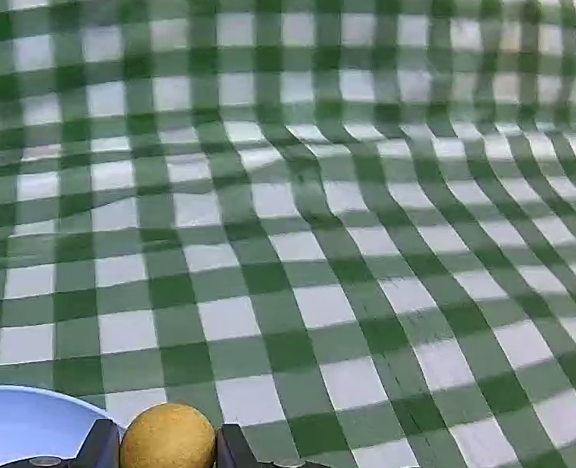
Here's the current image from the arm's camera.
depth diff the surface at (85, 173) - the small yellow-brown round fruit at pixel (168, 452) ... 34.0 centimetres
sensor-to-surface at (286, 364) distance ... 33.8 centimetres
distance from the surface at (325, 418) to the small yellow-brown round fruit at pixel (168, 452) ... 19.8 centimetres
the surface at (381, 367) distance to camera ... 34.3 centimetres
the surface at (412, 318) ↔ the surface at (381, 367) distance ... 4.7 centimetres
foreground pick, the surface at (325, 418) vs the surface at (412, 318) ... The surface at (325, 418)
the surface at (278, 151) z-depth ... 51.3 centimetres
the surface at (72, 241) camera depth ... 40.3 centimetres
